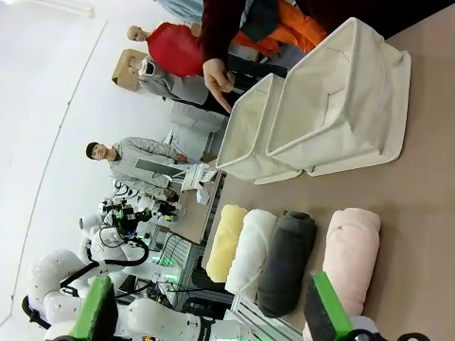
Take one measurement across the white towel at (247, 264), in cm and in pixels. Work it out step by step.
Physical span: about 20.1 cm
Opposite edges: (239, 294), (262, 211)
Span in pixels = sqrt((262 - 239)^2 + (294 - 211)^2) = 86 px
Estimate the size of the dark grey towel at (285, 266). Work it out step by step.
Physical span: about 20.9 cm
Opposite edges: (272, 316), (300, 213)
Span in pixels = sqrt((300 - 272)^2 + (316 - 213)^2) = 107 px
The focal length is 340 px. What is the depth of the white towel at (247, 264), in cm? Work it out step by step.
Depth = focal length * physical span / span in pixels = 340 * 20.1 / 86 = 79.5 cm
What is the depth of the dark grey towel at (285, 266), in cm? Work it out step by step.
Depth = focal length * physical span / span in pixels = 340 * 20.9 / 107 = 66.4 cm
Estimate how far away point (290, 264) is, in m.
0.626
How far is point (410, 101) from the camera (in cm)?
50.2
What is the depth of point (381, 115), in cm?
50.5
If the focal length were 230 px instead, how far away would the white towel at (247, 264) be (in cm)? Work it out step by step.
Depth = focal length * physical span / span in pixels = 230 * 20.1 / 86 = 53.8 cm
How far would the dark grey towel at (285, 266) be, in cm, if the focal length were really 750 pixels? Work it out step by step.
Depth = focal length * physical span / span in pixels = 750 * 20.9 / 107 = 146.5 cm
